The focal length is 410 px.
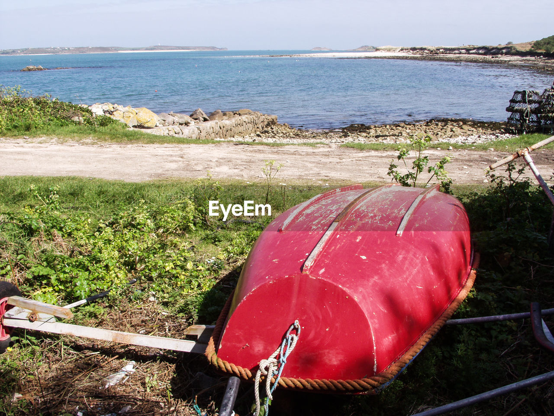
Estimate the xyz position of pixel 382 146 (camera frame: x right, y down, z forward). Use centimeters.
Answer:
(355, -206, 1381)

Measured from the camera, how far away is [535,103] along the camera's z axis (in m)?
17.9

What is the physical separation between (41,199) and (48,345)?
3.01 m

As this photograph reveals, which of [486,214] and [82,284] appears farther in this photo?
[486,214]

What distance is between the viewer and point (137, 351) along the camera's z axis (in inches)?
145

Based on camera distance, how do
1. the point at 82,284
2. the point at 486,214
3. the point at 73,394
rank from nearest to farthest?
1. the point at 73,394
2. the point at 82,284
3. the point at 486,214

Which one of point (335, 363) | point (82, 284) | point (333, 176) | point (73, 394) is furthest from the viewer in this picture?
point (333, 176)

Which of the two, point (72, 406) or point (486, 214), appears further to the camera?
point (486, 214)

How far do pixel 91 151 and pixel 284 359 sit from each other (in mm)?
11285

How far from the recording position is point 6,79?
64438 millimetres

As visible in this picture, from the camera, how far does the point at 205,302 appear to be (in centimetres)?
425

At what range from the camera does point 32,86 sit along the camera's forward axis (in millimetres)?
51281

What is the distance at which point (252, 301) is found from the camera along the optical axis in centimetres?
277

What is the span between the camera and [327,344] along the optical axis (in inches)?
102

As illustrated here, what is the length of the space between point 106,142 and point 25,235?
8818mm

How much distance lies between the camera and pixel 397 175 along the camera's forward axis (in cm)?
652

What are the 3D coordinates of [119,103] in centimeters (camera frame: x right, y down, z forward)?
(-1331, -881, 3472)

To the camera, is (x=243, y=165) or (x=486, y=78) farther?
(x=486, y=78)

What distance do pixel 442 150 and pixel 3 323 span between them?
12.6 metres

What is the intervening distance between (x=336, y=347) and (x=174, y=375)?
1.56 meters

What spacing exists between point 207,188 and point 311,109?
2345cm

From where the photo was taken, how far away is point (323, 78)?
193 feet

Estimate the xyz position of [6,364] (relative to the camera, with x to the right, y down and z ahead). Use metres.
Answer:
(-2.22, 1.29, 3.38)
